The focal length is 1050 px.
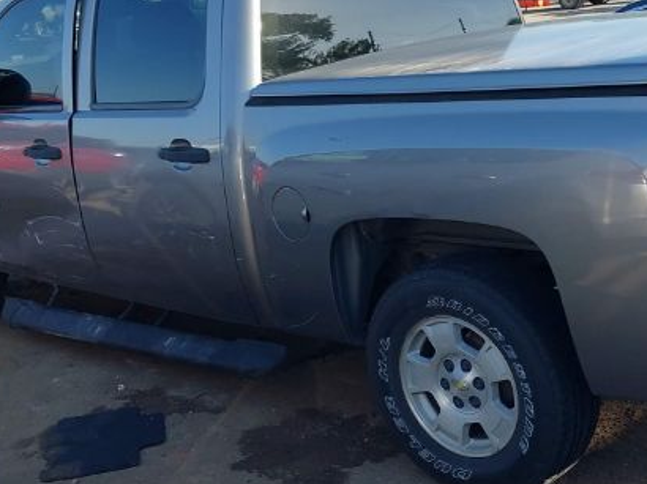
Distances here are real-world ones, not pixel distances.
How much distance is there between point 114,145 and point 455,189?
1853mm

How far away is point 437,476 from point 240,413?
4.10 ft

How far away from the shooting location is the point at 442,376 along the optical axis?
12.4 feet

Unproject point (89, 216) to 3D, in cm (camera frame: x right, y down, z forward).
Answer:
(-107, -12, 491)

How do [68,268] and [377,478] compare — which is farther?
[68,268]

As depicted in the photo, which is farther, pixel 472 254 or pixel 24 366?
pixel 24 366

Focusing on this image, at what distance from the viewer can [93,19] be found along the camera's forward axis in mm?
4873

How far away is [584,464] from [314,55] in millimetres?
1976

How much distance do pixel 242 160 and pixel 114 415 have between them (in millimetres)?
1547

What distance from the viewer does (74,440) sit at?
4765 mm

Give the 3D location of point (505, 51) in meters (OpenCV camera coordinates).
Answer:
(0.68, -0.72, 3.91)

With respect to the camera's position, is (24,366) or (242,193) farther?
(24,366)

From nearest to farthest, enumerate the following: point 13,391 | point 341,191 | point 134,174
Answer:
1. point 341,191
2. point 134,174
3. point 13,391

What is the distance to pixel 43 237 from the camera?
5.28 m

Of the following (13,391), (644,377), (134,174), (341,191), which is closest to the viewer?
(644,377)

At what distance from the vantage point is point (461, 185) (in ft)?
11.1

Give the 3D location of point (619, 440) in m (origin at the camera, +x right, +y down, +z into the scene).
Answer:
(1.17, 0.79, 4.10)

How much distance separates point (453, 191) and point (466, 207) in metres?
0.07

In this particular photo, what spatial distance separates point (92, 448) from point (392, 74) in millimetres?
2150

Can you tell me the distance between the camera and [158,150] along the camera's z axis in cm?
446

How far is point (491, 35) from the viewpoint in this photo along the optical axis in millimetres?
4655

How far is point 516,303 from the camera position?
3459mm

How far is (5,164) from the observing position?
533cm
